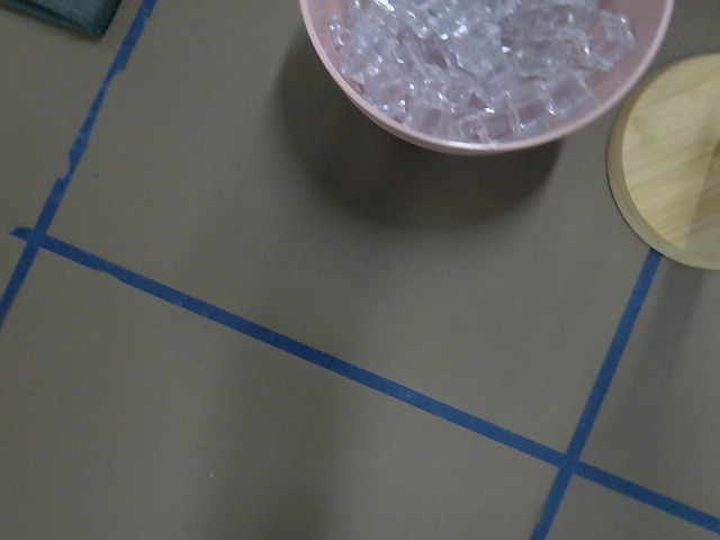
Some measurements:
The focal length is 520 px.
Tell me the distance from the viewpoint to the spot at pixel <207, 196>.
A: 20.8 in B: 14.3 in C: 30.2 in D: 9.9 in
B

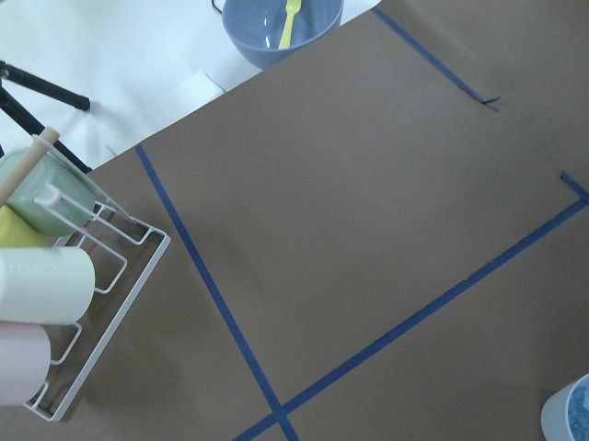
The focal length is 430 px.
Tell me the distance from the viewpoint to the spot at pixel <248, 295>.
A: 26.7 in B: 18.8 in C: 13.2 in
B

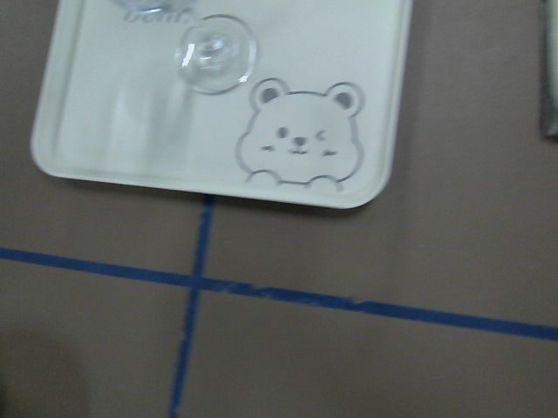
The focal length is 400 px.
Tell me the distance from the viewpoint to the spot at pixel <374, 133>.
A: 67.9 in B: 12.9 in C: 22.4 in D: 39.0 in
B

